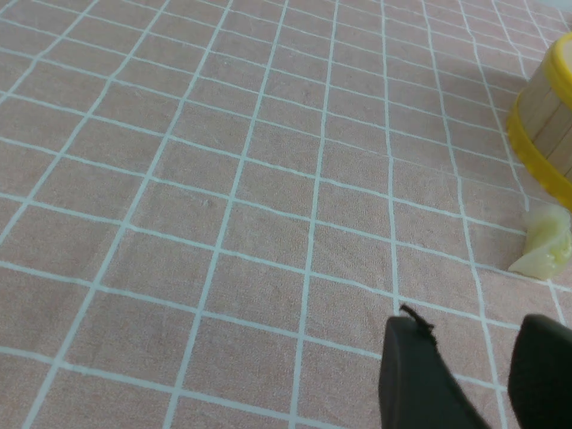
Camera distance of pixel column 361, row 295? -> Somewhere near 290mm.
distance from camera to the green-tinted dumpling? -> About 337mm.
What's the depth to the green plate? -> There isn't a green plate in this view.
